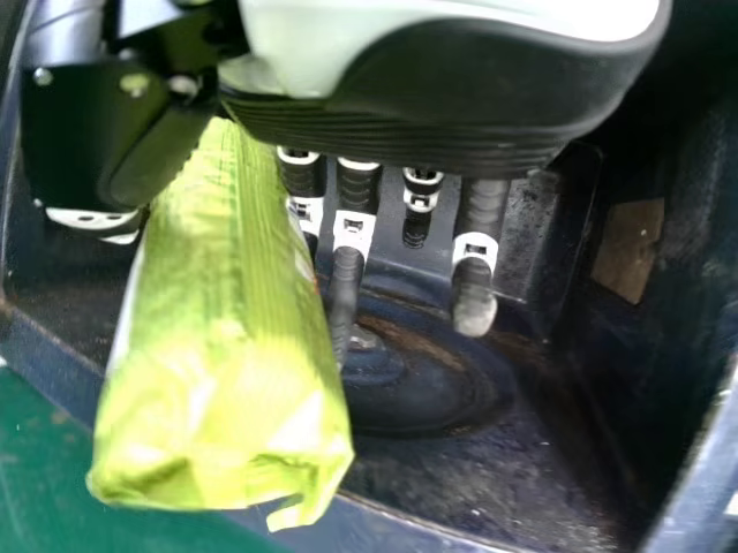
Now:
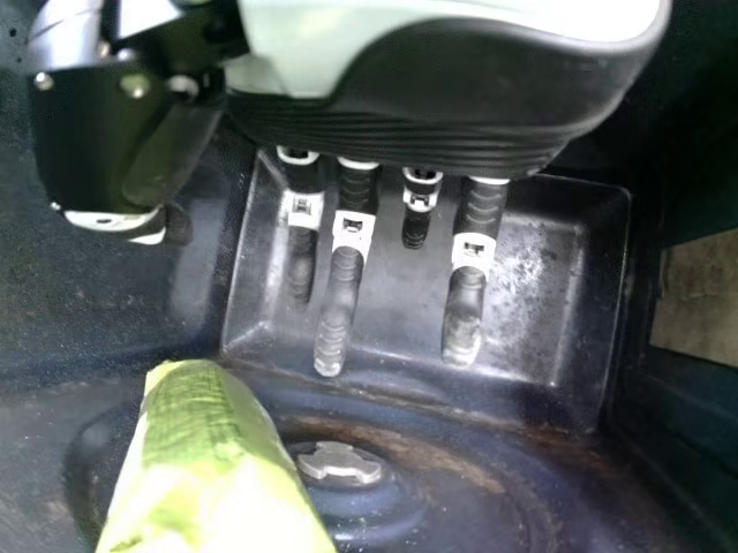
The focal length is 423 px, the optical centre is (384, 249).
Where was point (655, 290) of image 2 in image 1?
[601, 236]
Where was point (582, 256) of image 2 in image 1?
[557, 200]
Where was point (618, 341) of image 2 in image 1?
[575, 273]
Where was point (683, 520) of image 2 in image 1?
[582, 407]
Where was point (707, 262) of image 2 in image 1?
[630, 221]
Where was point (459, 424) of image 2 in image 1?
[441, 322]
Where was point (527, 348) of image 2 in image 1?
[504, 269]
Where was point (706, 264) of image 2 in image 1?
[629, 223]
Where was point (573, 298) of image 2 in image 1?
[546, 234]
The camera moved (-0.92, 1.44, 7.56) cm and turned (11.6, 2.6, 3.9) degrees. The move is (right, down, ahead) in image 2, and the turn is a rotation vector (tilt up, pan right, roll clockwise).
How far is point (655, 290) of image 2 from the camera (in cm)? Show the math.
Same point in image 1: (601, 236)
Lens distortion: too large to triangulate
Estimated depth ≈ 20.8 cm
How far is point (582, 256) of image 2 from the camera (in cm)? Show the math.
Same point in image 1: (557, 200)
Lens distortion: too large to triangulate
Estimated depth ≈ 29.6 cm
